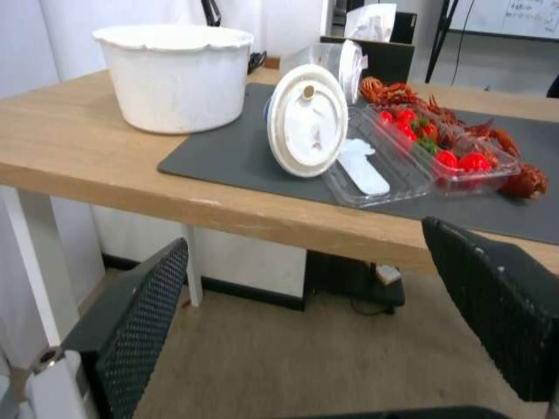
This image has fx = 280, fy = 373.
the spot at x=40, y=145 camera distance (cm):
35.5
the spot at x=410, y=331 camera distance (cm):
112.8
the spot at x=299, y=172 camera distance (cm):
31.0
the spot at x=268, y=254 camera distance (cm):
109.8
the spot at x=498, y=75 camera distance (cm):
241.1
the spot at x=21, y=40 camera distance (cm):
84.8
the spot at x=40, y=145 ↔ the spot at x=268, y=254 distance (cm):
80.9
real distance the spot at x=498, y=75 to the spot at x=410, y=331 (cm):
224.2
